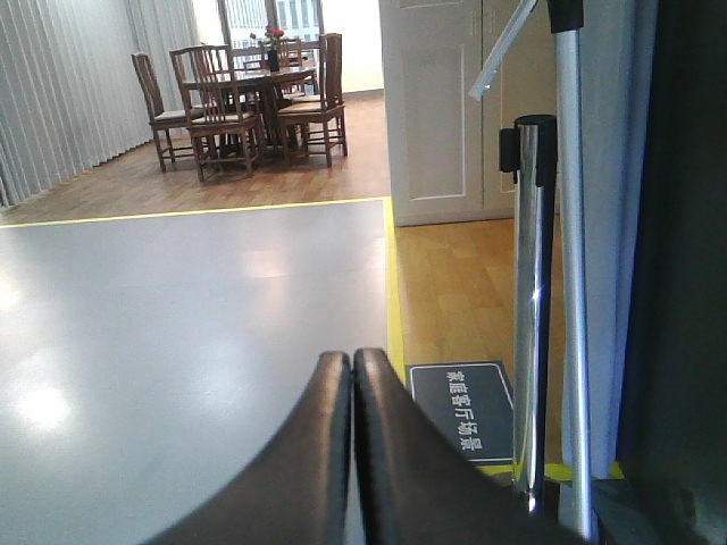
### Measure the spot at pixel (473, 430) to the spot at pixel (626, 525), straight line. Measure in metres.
Around 0.415 metres.

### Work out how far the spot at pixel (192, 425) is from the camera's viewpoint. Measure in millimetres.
Around 1587 millimetres.

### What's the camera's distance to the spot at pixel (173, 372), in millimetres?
The depth is 1785 millimetres.

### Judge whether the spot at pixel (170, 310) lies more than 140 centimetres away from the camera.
Yes

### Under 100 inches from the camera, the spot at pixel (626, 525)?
Yes

